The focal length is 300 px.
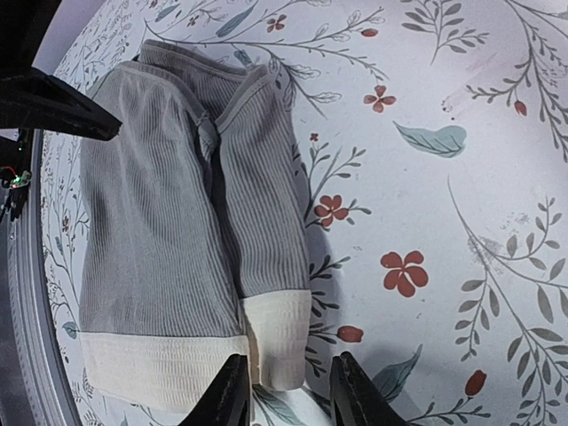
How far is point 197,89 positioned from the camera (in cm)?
16.0

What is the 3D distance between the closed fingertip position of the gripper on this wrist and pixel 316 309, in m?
0.024

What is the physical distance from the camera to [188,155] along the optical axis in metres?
0.141

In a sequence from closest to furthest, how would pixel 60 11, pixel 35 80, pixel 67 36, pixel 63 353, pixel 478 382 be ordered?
pixel 478 382 < pixel 35 80 < pixel 63 353 < pixel 60 11 < pixel 67 36

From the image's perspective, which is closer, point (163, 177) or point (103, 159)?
point (163, 177)

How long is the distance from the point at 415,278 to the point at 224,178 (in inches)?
3.43

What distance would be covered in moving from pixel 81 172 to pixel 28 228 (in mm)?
194

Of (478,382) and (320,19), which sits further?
(320,19)

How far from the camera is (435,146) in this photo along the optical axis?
99 millimetres

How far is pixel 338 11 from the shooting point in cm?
13.2

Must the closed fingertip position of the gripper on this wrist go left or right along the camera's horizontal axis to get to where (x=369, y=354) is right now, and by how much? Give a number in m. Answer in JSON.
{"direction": "right", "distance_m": 0.028}

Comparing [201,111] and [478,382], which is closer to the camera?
[478,382]

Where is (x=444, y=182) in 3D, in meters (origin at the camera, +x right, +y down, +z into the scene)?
(0.056, -0.010, 0.096)

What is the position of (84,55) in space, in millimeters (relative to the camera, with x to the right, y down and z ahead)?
(-278, -215, 316)

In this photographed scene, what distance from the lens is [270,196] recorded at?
0.394 feet

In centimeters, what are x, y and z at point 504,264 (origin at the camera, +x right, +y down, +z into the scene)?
(7.2, 1.8, 8.1)

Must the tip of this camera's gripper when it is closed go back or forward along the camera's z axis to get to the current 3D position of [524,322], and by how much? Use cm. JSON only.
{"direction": "back", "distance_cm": 2.0}

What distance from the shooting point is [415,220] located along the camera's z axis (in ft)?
0.323

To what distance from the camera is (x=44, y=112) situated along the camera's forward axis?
8.7cm

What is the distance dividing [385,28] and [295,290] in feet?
0.398

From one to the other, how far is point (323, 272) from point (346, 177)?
37 mm

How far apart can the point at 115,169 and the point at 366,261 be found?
167mm

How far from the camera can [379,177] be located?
107 mm

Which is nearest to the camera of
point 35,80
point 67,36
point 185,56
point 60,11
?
point 35,80

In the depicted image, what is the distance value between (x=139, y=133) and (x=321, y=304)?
14.4 cm

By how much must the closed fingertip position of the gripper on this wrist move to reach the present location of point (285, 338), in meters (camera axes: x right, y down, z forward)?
(-0.001, -0.007, 0.008)

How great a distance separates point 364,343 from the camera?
0.320ft
